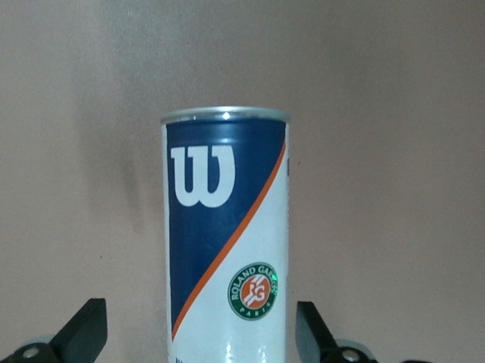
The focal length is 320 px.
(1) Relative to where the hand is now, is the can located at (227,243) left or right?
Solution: right
